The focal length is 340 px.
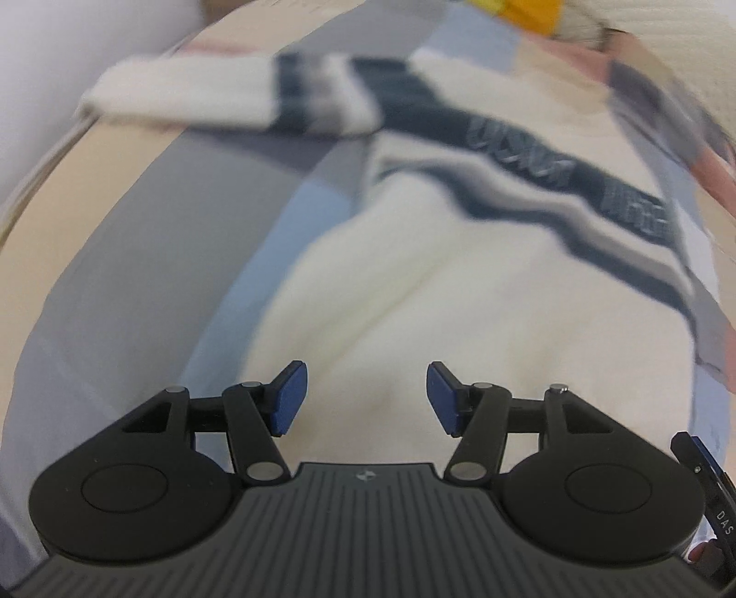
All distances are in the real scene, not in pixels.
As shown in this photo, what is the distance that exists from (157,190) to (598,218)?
0.49 metres

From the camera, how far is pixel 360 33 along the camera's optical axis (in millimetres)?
466

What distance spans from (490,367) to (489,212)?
0.15m

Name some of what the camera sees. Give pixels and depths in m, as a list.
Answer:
- cream knitted sweater (437, 276): 0.282 m

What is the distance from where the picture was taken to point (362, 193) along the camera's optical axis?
317 millimetres

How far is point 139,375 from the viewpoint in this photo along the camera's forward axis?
21.1 cm

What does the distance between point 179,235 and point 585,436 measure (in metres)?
0.30

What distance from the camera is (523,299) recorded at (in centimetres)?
29.1

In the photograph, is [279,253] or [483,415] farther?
[279,253]

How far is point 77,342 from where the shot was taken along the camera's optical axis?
206mm

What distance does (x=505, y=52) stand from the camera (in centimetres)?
55.0

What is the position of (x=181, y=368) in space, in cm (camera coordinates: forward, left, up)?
(22.0, 13.5, -5.4)

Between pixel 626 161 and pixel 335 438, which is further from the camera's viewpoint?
pixel 626 161

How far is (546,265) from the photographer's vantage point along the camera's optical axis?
0.31 metres

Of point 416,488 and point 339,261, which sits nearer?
point 416,488

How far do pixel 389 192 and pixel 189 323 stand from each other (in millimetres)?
200

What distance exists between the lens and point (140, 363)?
0.21 meters

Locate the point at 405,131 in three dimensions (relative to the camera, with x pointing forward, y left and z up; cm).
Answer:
(34.8, -4.0, 17.5)
